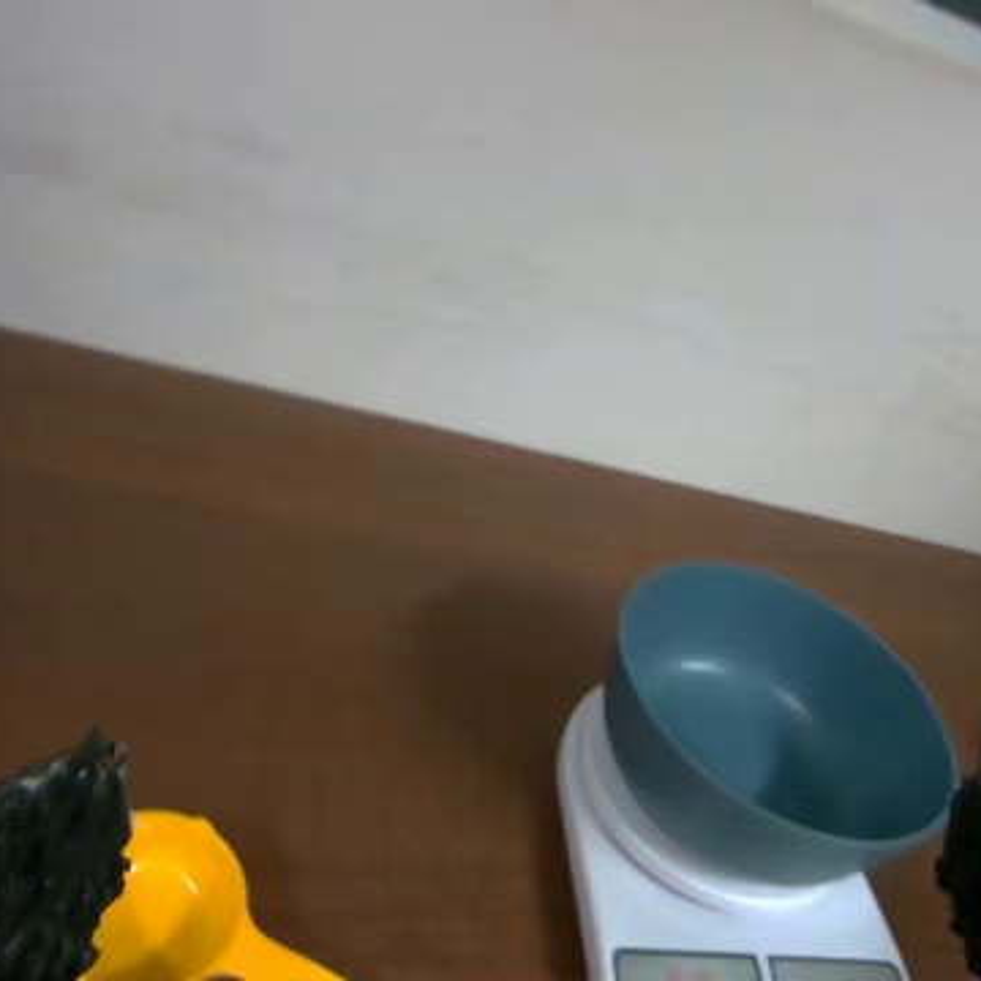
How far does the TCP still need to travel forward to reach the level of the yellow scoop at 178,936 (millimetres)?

146 millimetres in the pointing direction.

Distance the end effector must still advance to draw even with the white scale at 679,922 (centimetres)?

18.8 centimetres.

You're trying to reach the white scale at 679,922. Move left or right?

Right, no doubt.

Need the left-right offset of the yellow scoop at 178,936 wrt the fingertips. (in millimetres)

Close to 136 millimetres to the left.

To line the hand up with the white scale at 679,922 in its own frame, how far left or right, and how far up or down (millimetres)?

It's 55 millimetres to the right and 261 millimetres down in the gripper's frame.

